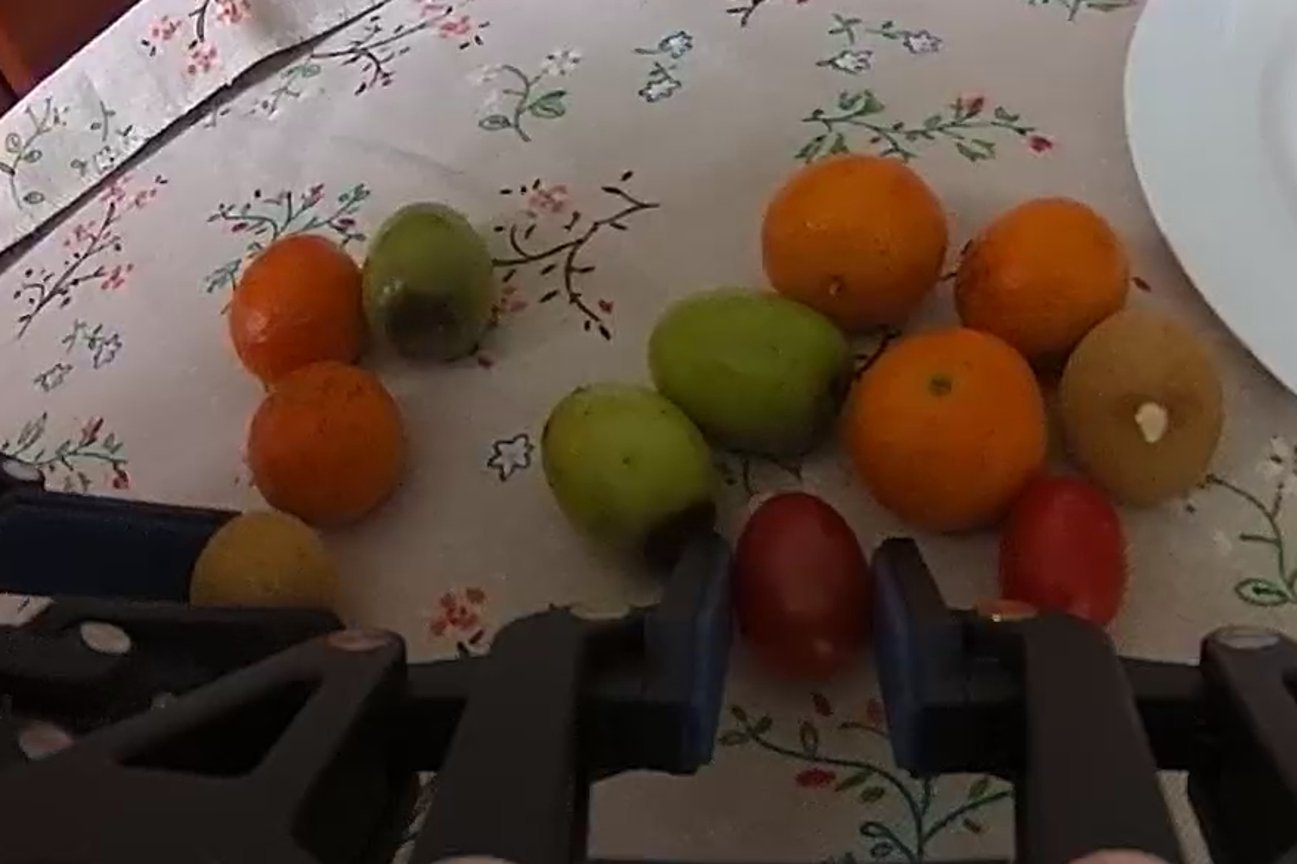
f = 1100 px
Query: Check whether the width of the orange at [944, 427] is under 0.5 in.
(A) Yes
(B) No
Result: B
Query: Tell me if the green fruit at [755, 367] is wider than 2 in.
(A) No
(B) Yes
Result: A
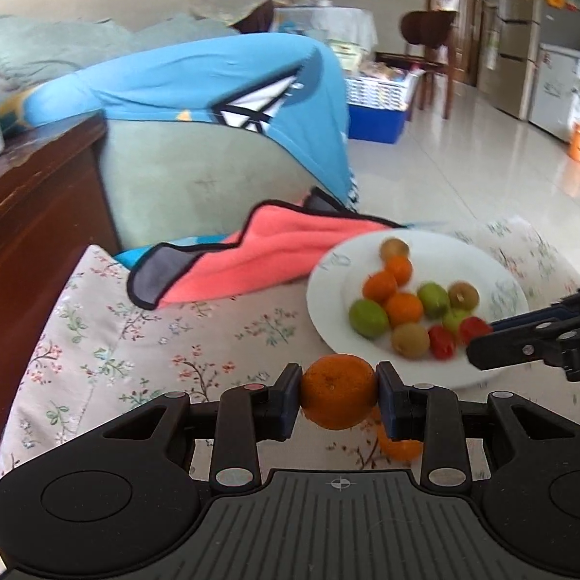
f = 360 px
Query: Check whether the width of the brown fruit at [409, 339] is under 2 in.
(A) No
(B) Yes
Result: B
